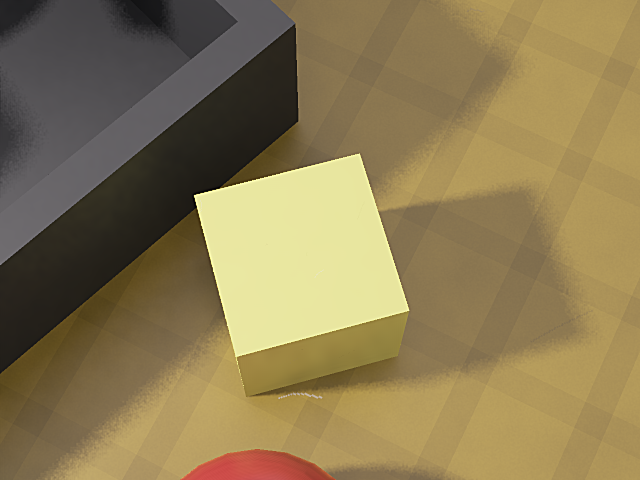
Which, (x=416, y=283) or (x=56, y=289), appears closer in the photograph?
(x=56, y=289)

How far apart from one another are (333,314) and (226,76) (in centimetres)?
8.6

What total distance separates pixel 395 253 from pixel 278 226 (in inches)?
2.85

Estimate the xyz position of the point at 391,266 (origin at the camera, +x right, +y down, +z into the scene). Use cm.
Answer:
(2.3, 0.9, 38.9)

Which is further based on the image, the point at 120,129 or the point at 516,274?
the point at 516,274

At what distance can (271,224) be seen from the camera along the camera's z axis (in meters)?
0.394

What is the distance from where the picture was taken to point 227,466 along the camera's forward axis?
36.7 cm

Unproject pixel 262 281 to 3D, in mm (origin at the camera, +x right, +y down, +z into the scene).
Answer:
(-19, 14, 387)

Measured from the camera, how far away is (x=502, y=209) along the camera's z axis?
0.458m

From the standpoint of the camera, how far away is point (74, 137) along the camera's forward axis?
1.524 ft

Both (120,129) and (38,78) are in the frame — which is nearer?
(120,129)

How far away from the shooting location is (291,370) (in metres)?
0.414

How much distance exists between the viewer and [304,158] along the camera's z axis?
46.5cm

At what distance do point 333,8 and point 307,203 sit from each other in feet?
0.408

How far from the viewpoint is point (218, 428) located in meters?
0.428

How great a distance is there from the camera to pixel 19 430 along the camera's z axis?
428 mm

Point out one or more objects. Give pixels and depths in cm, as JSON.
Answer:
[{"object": "block", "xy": [303, 274], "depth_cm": 38.8}]

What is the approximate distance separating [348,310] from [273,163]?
0.329 feet
